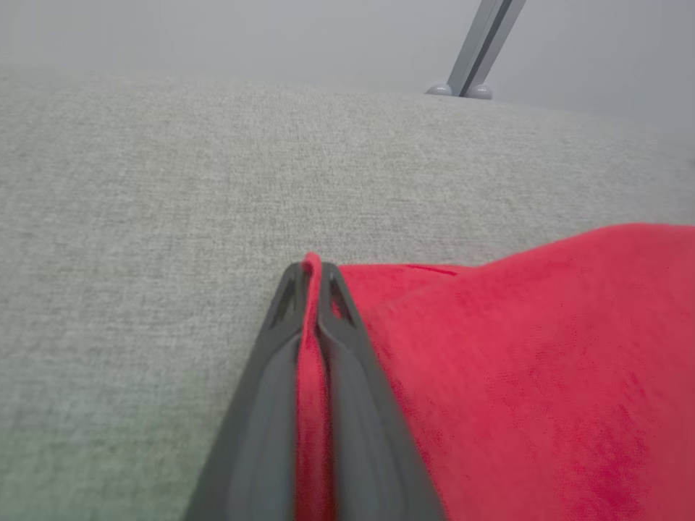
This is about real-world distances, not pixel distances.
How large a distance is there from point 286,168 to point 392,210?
46 millimetres

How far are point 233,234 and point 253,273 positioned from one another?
1.8 centimetres

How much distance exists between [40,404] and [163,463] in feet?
0.108

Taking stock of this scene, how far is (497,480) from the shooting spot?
8.6 centimetres

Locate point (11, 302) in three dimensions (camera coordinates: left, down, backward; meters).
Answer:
(0.092, 0.012, -0.088)

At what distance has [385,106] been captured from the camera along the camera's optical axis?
191mm

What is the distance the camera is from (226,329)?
95 millimetres

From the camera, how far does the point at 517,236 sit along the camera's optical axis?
13.9cm

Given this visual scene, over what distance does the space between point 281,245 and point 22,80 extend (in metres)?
0.168

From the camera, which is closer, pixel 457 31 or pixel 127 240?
pixel 127 240

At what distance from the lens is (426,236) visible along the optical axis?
0.131 m

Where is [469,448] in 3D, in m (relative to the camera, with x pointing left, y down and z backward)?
(-0.030, 0.046, -0.090)

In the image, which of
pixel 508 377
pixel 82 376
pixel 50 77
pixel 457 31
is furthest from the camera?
pixel 457 31

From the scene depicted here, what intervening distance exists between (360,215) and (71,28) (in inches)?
19.76

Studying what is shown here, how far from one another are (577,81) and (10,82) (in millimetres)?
662

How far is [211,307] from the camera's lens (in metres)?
0.098

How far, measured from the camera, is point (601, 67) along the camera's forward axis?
1.708ft

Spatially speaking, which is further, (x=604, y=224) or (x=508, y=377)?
(x=604, y=224)

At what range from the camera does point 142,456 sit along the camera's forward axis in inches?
2.92

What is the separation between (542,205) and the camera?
0.153 m

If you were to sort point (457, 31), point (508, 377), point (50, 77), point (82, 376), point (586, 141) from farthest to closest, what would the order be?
point (457, 31), point (586, 141), point (50, 77), point (508, 377), point (82, 376)

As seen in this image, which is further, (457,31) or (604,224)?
(457,31)

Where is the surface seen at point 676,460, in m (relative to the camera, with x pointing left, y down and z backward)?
(-0.085, 0.052, -0.095)
